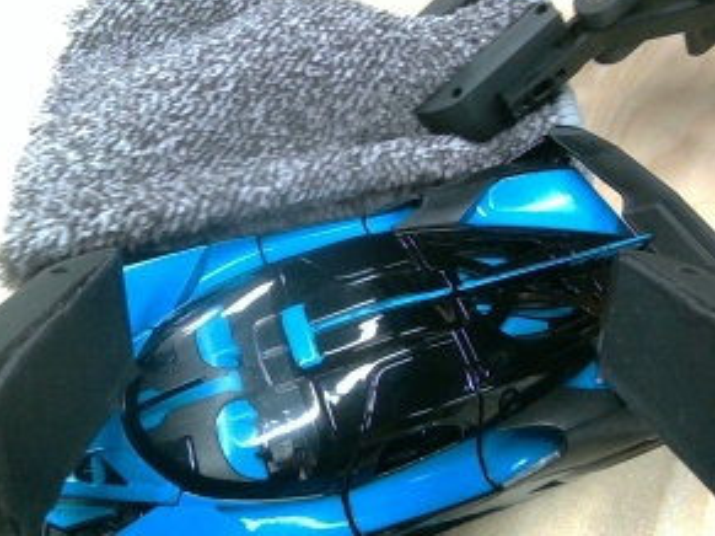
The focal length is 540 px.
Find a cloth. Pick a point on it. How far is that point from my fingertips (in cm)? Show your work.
Where the fingertips would meet: pixel (357, 276), depth ≈ 11.4 cm
Cloth: pixel (259, 104), depth ≈ 12.2 cm
Forward = object depth - fingertip depth = 12.2 - 11.4 = 0.8 cm
Right of the fingertips ≈ -2.2 cm
Down from the fingertips ≈ -3.9 cm
Total distance = √(forward² + right² + down²) = √(0.8² + (-2.2)² + (-3.9)²) = 4.5 cm
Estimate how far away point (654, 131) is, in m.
0.180
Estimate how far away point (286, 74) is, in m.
0.124
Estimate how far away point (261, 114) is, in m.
0.122
